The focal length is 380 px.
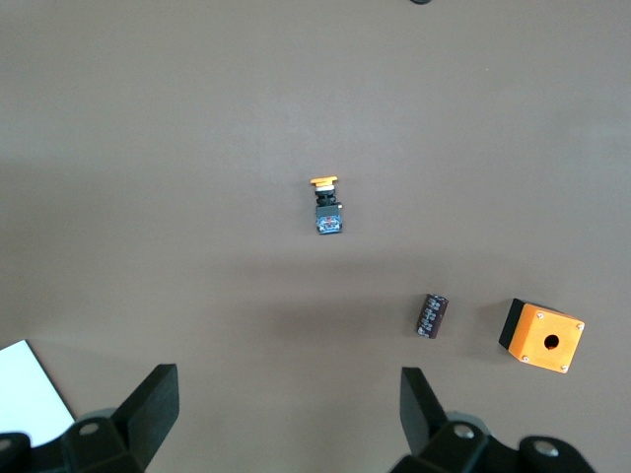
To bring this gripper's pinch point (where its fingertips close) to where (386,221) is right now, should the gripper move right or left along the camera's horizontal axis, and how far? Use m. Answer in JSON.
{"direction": "right", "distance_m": 0.113}

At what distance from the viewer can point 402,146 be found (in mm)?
554

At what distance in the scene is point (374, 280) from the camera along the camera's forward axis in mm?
579

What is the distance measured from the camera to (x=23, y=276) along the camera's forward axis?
1.912ft

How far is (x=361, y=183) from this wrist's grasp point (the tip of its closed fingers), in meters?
0.43

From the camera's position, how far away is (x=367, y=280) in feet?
1.90

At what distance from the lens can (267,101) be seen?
547 millimetres

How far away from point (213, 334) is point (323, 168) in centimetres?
30.7

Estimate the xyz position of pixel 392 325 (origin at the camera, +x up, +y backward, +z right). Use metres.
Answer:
(-0.135, -0.587, 0.115)

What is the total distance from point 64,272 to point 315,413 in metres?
0.45

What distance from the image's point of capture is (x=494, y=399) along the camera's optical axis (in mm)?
600

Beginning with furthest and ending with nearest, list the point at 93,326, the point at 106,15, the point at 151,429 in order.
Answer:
the point at 93,326 → the point at 106,15 → the point at 151,429

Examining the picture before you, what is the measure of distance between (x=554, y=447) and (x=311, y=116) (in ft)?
1.68

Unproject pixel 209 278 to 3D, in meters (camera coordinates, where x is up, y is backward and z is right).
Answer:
(-0.061, -0.580, -0.165)

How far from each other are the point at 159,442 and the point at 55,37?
0.63 meters

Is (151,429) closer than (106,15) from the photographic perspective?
Yes

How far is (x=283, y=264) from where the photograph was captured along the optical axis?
577mm

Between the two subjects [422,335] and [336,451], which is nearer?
[422,335]

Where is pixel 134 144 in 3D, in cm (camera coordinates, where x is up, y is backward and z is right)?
(13.8, -55.6, -26.9)

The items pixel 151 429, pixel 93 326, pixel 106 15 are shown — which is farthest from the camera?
pixel 93 326

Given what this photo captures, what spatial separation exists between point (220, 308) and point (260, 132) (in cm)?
27.3

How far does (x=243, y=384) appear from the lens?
60.1 centimetres

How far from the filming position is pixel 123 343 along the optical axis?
595 millimetres

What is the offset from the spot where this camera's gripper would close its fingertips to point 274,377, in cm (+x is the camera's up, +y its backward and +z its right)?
(-16.1, -43.5, -5.8)

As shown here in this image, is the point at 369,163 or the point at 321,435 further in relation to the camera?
the point at 321,435

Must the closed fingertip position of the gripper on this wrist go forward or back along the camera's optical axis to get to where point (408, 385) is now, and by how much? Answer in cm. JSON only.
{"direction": "back", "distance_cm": 2.9}

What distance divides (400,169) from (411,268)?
0.15m
